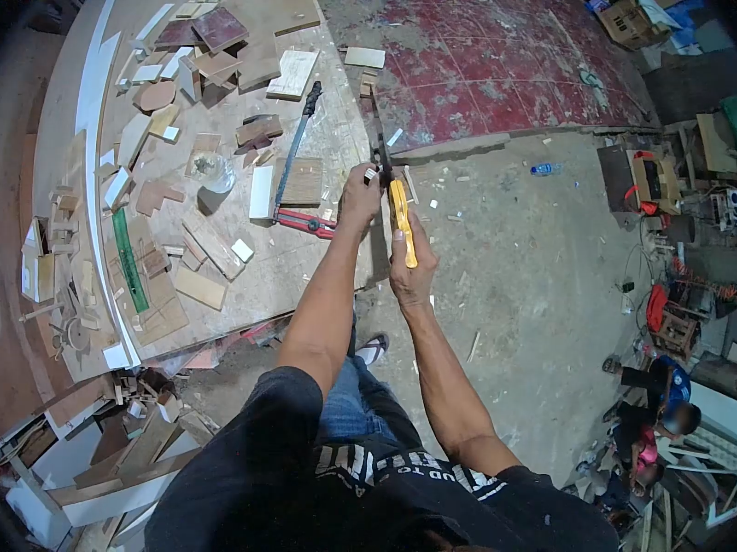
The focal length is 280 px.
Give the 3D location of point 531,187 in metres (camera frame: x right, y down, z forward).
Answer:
(0.889, -0.495, 1.319)

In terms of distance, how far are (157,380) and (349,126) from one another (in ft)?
4.908

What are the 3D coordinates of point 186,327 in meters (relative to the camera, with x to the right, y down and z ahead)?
(-0.411, 0.112, 0.534)

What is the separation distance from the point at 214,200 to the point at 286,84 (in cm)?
29.1

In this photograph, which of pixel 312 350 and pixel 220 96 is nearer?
pixel 312 350

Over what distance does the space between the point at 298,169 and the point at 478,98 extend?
1107 mm

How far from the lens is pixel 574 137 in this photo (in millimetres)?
1237

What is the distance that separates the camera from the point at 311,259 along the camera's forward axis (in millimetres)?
558

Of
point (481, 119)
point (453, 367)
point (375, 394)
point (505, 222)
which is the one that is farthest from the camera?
point (505, 222)

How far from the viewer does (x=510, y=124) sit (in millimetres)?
1155

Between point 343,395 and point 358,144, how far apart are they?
23.29 inches

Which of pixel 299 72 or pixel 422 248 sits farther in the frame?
pixel 299 72

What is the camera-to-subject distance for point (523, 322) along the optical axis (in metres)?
1.417

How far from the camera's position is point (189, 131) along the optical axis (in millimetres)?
485

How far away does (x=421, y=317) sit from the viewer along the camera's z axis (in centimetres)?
42.1

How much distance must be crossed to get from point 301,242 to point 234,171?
0.696ft

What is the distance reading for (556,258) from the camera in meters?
1.415

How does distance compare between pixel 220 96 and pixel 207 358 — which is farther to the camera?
pixel 207 358

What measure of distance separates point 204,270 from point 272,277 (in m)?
0.158

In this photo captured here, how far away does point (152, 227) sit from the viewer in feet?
1.655

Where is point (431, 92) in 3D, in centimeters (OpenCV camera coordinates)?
(28.6, -85.9, 109.3)

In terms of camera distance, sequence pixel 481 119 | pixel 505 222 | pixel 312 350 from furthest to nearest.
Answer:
pixel 505 222
pixel 481 119
pixel 312 350

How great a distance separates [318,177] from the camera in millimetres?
529
